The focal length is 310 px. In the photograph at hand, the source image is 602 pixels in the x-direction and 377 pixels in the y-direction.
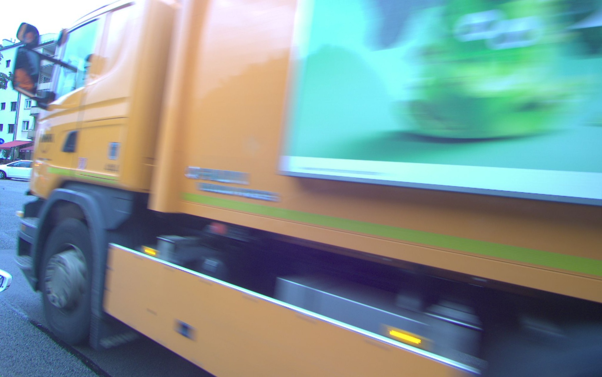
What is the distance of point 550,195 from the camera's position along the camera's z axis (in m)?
1.04

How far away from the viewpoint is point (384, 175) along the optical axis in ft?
4.42

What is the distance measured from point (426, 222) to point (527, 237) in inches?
13.9

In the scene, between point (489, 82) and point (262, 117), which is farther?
point (262, 117)

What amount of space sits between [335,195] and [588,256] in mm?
868

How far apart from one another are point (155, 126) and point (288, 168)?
1.27m

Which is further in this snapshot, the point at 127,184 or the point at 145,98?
the point at 145,98

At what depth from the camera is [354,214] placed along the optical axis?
1510 millimetres

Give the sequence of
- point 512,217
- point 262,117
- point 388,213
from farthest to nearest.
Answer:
point 262,117
point 388,213
point 512,217

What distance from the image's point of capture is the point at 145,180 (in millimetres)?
1897

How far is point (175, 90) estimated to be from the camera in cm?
215

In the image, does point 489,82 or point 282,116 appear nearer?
point 489,82

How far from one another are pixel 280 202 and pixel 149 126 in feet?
4.28

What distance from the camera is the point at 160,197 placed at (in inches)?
84.0

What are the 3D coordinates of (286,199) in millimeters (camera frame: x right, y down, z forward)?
(-77, 12, 1512)

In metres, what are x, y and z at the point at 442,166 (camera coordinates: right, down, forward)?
(0.53, -0.11, 1.16)

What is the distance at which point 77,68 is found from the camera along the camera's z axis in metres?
2.95

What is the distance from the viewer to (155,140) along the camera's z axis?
218 centimetres

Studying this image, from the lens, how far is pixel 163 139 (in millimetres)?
2156

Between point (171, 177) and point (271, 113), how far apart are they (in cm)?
101

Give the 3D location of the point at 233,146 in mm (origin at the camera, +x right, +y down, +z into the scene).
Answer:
(-387, -270, 1734)

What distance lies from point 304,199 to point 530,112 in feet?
3.02

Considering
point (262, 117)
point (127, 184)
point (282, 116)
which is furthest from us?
point (127, 184)
